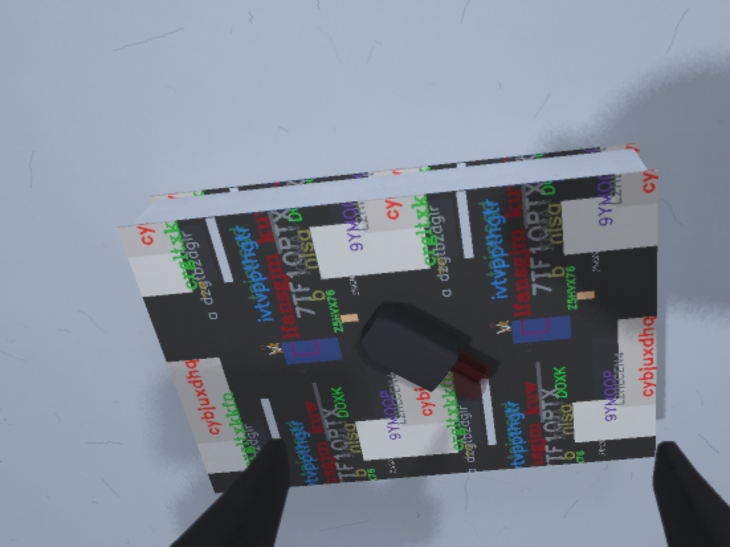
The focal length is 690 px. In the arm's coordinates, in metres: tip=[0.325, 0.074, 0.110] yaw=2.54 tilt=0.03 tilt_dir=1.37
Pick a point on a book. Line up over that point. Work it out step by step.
Book: pixel (435, 250)
Going straight down, the gripper lands at: (466, 160)
Gap right in the image ~ -0.010 m
Gap up in the image ~ -0.021 m
Image right, in the arm's axes = (cos(yaw), sin(yaw)) = (cos(2.54), sin(2.54)) = (-0.824, 0.566)
Image up, in the arm's axes = (-sin(yaw), cos(yaw)) = (-0.566, -0.824)
Move = gap right * image right + gap up * image up = -0.010 * (-0.824, 0.566) + (-0.021) * (-0.566, -0.824) = (0.020, 0.012) m
New position = tip + move = (0.325, 0.074) + (0.020, 0.012) = (0.345, 0.086) m
Distance to move = sqrt(0.020**2 + 0.012**2) = 0.023 m
Lined up before moving (within 0.02 m)? 0.023 >= 0.02, so no
